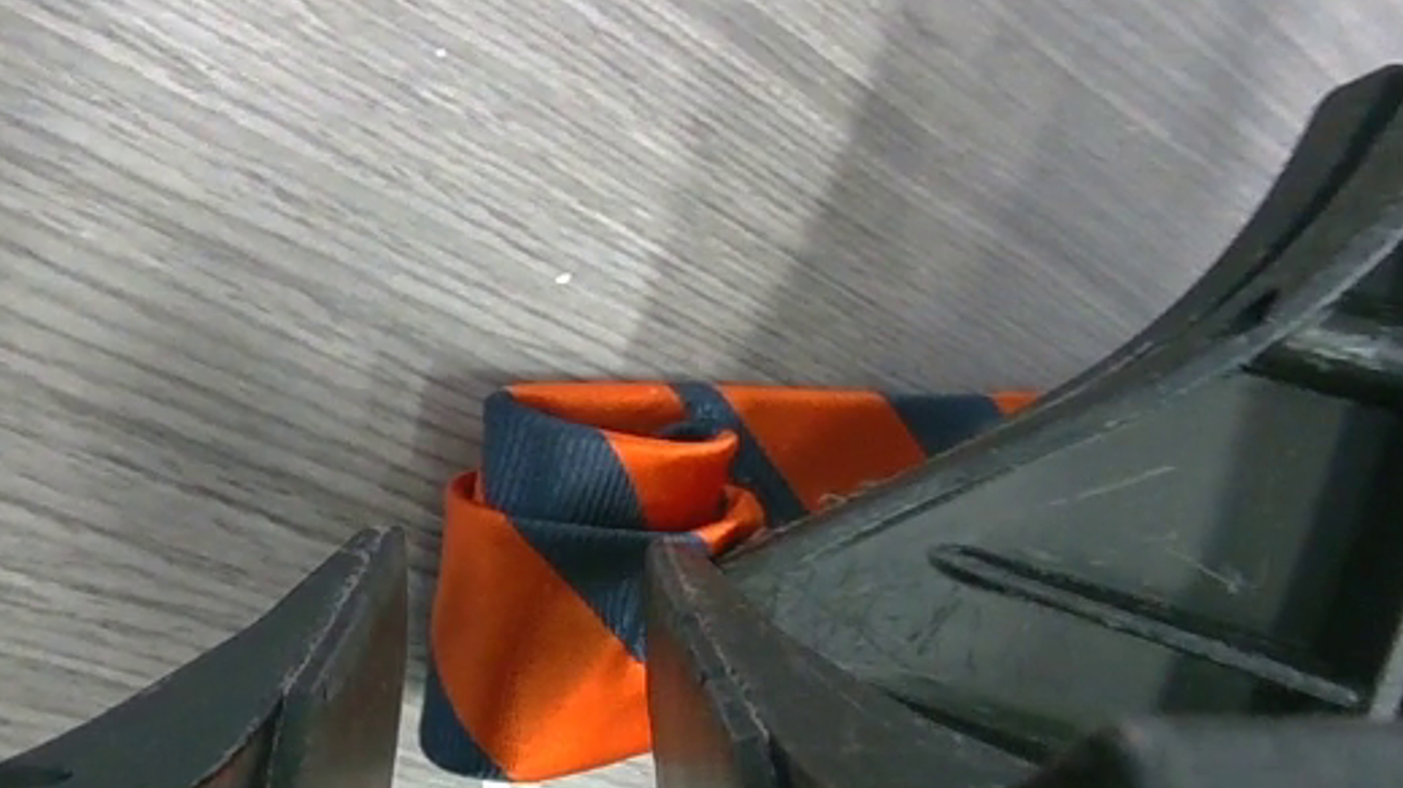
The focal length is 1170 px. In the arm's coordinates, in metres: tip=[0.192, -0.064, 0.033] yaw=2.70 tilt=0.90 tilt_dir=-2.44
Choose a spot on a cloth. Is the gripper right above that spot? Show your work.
Cloth: at (630, 465)
Going straight down, the gripper lands at: (506, 565)
Offset right in the picture ≈ 0.019 m
Offset up in the picture ≈ 0.012 m
Picture right, in the arm's axes = (cos(yaw), sin(yaw)) = (cos(2.70), sin(2.70)) = (-0.904, 0.427)
Picture up, in the arm's axes = (-sin(yaw), cos(yaw)) = (-0.427, -0.904)
Move = offset right × picture right + offset up × picture up = 0.019 × (-0.904, 0.427) + 0.012 × (-0.427, -0.904) = (-0.022, -0.003) m
New position = tip + move = (0.192, -0.064) + (-0.022, -0.003) = (0.170, -0.067) m
Distance to move = √((-0.022)² + (-0.003)²) = 0.022 m
Lined up (within 0.02 m)? 0.022 ≥ 0.02, so no
